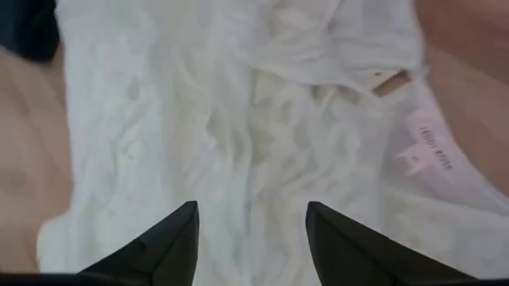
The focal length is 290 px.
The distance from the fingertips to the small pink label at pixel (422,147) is 12.7 centimetres.
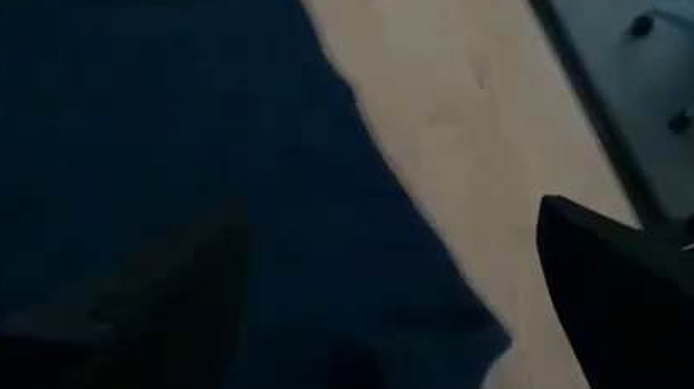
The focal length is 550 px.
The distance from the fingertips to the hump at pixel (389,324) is 10.9 centimetres.
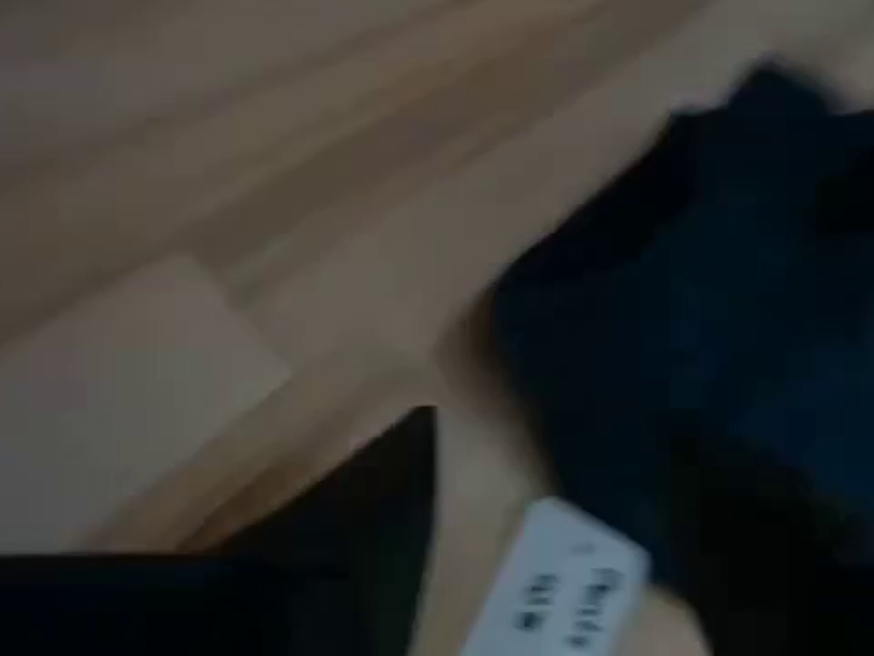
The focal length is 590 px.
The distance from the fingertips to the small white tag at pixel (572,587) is 7.1 centimetres.
